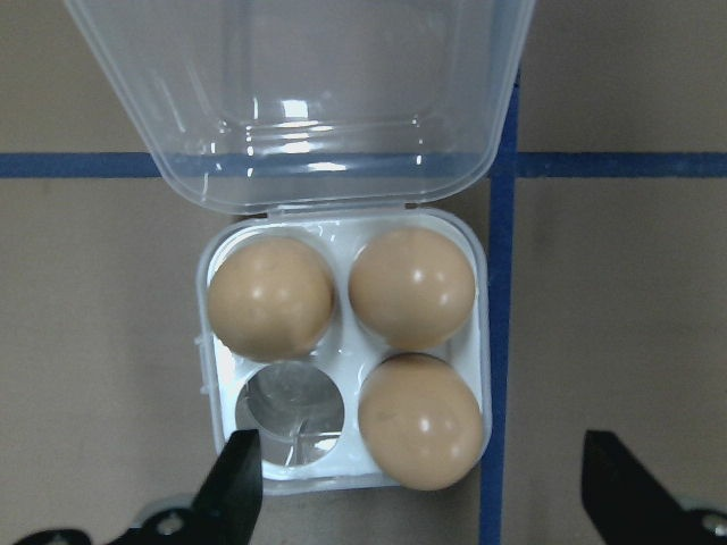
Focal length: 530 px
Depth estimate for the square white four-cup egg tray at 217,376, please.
Maybe 189 millimeters.
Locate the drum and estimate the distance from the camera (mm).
I'd need a view that shows the drum, and this one doesn't.
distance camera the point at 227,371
It's roughly 189 millimeters from the lens.
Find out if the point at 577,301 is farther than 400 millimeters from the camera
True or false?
False
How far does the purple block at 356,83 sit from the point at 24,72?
I don't see the purple block anywhere in the frame.
